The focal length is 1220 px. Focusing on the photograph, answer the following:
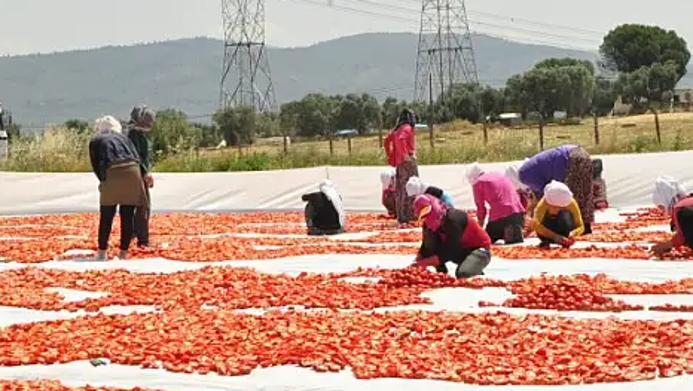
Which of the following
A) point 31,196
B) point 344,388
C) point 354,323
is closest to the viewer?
point 344,388

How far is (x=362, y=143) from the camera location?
178 feet

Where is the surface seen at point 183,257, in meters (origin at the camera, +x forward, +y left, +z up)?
(14.28, 1.91, -0.73)

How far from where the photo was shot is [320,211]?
59.3 ft

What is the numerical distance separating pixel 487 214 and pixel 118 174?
4814 mm

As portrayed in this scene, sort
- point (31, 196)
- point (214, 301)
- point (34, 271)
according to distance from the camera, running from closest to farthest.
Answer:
point (214, 301) → point (34, 271) → point (31, 196)

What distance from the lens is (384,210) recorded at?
23.9 m

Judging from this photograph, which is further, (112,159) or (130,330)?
(112,159)

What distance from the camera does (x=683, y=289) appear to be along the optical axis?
1016 cm

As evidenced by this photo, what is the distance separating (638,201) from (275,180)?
7.54 meters

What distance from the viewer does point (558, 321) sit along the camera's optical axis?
866 cm

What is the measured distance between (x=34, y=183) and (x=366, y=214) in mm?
8727

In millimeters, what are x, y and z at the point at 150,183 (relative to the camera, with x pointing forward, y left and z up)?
(15035, 2419, 147)

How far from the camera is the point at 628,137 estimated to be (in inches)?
1303

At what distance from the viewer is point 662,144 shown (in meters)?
29.7

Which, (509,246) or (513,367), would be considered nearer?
(513,367)

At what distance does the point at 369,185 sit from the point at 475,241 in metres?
12.8

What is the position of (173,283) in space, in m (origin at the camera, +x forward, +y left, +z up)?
(11.55, 1.65, -0.83)

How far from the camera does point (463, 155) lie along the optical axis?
99.8ft

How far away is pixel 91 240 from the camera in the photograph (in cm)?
1786

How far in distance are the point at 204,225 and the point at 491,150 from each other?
1214 centimetres

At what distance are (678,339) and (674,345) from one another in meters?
0.18

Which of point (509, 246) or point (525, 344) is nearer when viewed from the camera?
point (525, 344)
